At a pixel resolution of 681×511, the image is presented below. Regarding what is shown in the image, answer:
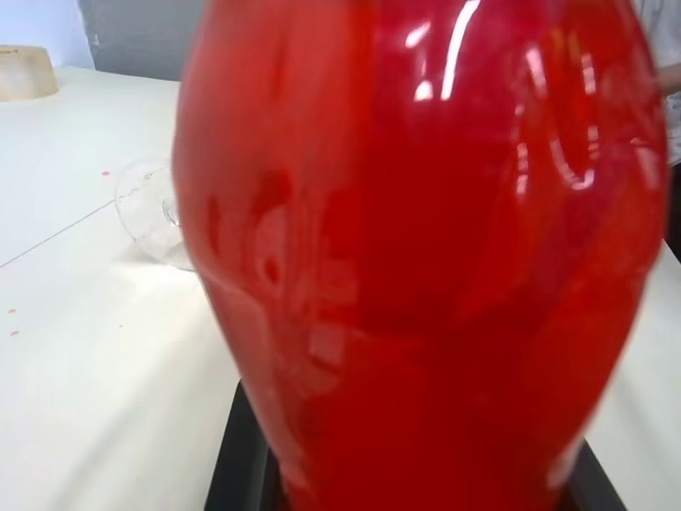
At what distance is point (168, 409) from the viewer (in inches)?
8.02

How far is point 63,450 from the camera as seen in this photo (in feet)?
0.61

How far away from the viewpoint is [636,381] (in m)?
0.23

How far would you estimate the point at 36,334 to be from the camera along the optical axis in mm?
238

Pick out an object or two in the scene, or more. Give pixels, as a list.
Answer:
- wine glass (153, 212)
- red drink (427, 257)

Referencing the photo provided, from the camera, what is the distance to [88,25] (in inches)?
32.23

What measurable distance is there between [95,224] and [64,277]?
68 mm

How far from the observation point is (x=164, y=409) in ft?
0.67

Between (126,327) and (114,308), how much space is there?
2.1 centimetres

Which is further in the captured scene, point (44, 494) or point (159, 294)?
point (159, 294)

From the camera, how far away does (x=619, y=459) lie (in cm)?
19.1

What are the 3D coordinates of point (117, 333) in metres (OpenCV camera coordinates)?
(-0.133, 0.047, 0.241)

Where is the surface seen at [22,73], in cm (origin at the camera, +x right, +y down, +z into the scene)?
(-47.6, -26.5, 60.5)

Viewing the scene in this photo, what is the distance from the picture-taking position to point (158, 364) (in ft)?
0.74

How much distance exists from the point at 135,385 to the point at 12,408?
57mm

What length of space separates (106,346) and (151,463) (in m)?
0.08
